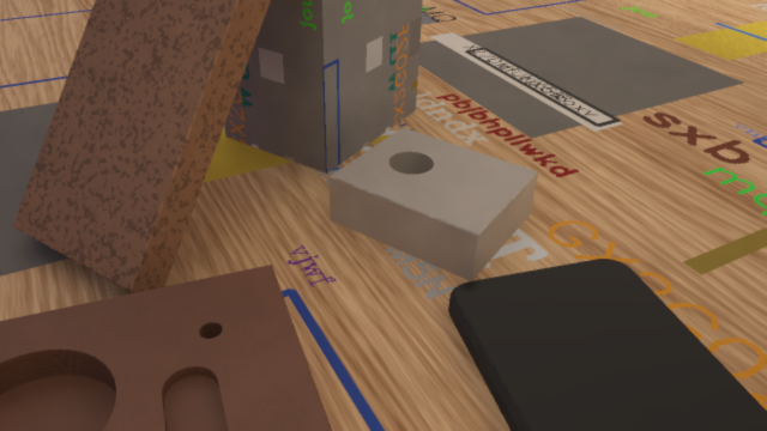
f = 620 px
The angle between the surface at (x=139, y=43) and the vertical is 38 degrees.
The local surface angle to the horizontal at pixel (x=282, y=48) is 90 degrees.
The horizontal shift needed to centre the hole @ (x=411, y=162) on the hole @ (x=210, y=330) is 4 in.
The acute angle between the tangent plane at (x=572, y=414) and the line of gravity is 90 degrees.
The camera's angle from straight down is 55 degrees.
